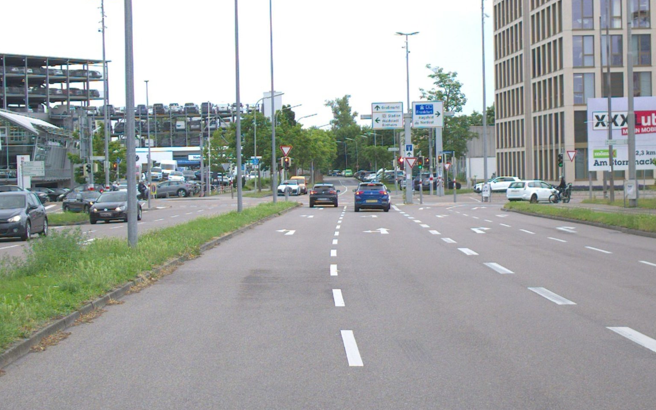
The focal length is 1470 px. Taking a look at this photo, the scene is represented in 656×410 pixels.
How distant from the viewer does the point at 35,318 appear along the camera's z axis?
14.1 metres

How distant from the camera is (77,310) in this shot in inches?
621

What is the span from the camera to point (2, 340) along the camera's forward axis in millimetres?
12294

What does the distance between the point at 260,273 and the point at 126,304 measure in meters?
6.05

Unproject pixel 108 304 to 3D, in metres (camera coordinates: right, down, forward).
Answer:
(-2.62, 1.18, 17.50)

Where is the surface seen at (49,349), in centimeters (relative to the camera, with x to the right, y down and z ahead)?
(-252, 129, 1326)

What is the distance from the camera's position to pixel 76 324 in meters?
15.2

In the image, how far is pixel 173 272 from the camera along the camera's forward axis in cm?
2373

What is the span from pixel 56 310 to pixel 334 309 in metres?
3.74

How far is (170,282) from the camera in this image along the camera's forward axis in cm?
2178

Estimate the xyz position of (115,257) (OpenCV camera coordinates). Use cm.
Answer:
(-338, 83, 2337)

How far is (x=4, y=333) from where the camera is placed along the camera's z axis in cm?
1252

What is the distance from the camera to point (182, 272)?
23.8 m

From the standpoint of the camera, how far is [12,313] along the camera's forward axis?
45.1ft
